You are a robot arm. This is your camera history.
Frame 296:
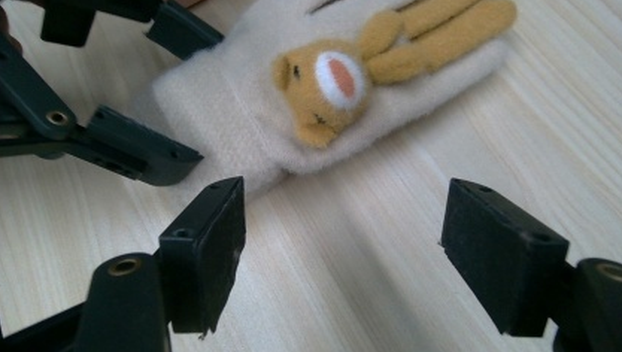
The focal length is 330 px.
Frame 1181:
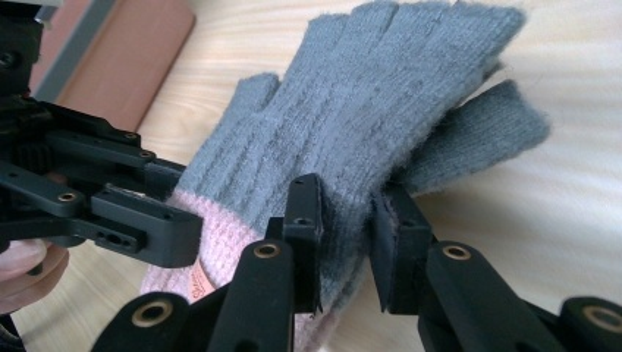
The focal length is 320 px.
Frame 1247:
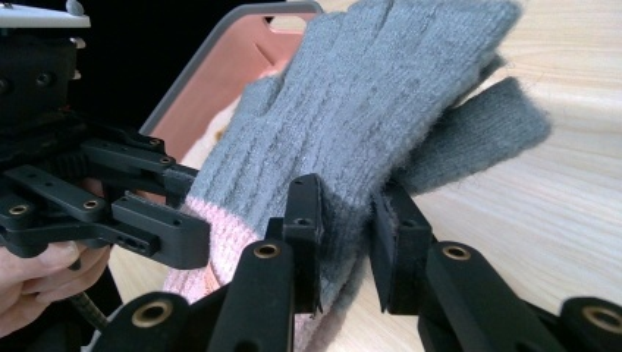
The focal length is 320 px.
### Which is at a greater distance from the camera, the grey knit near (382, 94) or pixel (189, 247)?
Pixel (189, 247)

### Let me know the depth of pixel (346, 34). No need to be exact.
13 cm

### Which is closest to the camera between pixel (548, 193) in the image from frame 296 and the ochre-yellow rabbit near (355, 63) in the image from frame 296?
The ochre-yellow rabbit near (355, 63) in the image from frame 296

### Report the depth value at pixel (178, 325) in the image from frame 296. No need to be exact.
7 cm

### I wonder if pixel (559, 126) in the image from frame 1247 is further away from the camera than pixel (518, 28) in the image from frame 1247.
No

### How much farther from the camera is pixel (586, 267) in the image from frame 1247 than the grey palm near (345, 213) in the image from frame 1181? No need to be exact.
8 cm

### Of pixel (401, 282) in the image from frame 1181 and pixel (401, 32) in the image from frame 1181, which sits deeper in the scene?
Pixel (401, 32) in the image from frame 1181

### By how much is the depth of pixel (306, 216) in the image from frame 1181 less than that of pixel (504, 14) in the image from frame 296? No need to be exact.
9 cm

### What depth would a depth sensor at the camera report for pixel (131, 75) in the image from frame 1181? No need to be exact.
32 cm

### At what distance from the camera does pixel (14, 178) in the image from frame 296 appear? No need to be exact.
19 cm

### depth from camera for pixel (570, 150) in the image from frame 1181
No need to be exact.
13 cm

